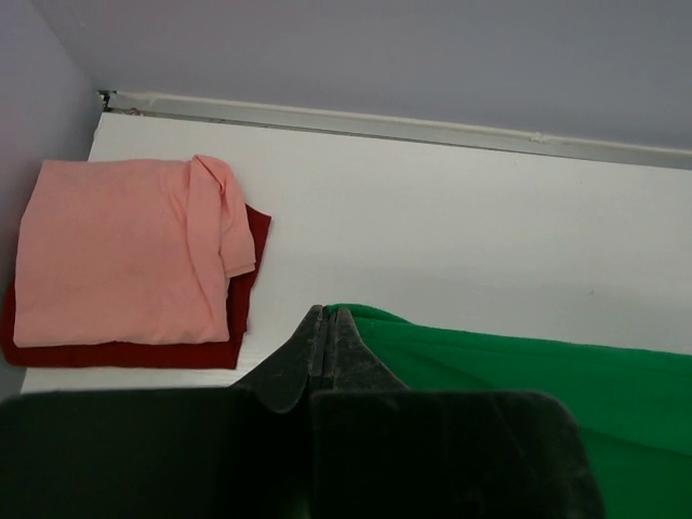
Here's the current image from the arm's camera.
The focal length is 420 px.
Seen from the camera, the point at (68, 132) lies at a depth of 52.7 cm.
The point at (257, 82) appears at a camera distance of 54.4 cm.
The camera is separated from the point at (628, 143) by 59.7 cm.
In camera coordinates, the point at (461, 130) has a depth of 58.6 cm.
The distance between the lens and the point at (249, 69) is 52.4 cm.
